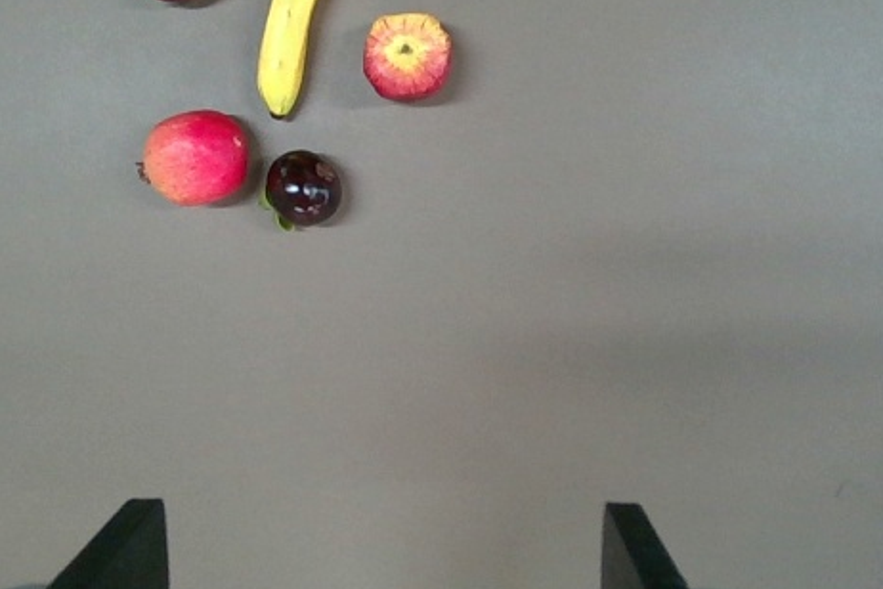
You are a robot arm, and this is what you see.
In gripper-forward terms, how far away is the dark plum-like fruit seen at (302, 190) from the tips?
0.419 meters
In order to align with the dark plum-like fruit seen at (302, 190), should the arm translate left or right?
left
